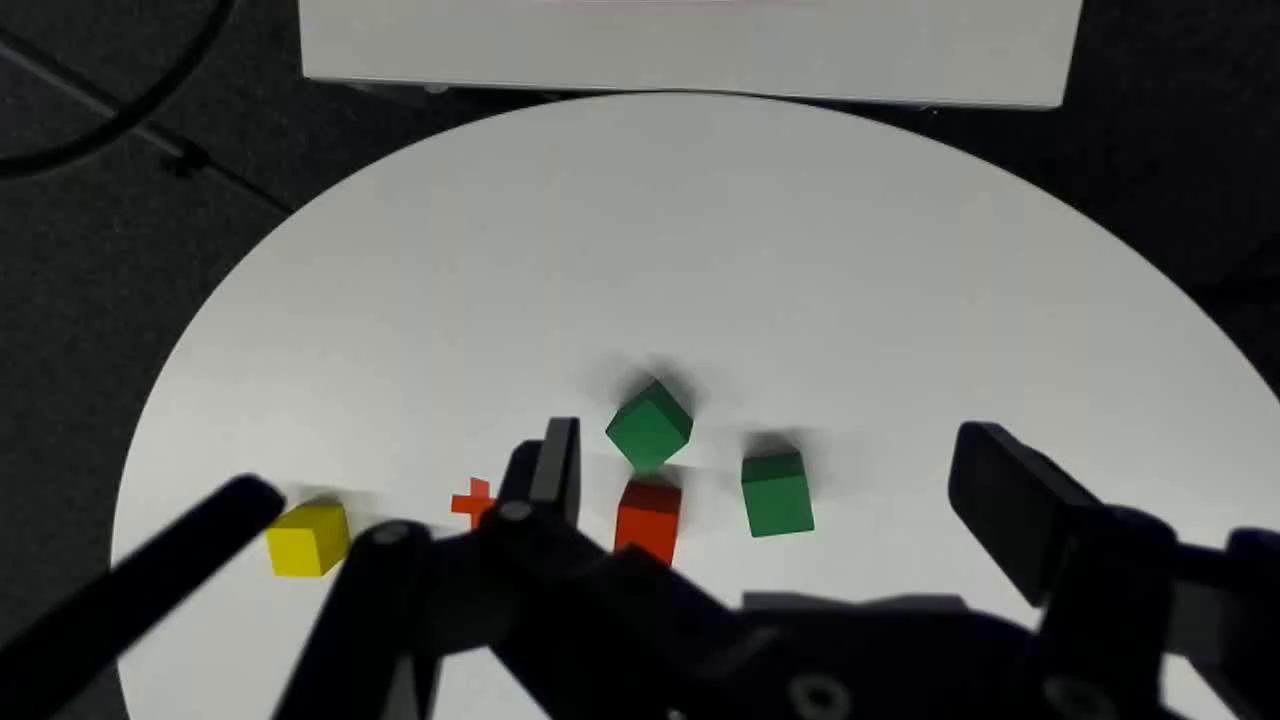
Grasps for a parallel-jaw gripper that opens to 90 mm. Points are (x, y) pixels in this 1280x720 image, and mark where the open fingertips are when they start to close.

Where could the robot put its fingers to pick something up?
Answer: [[734, 496], [820, 484]]

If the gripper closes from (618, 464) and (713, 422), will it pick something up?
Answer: Yes

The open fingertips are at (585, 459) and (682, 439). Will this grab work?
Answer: No

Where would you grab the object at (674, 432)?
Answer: [[619, 393], [685, 455]]

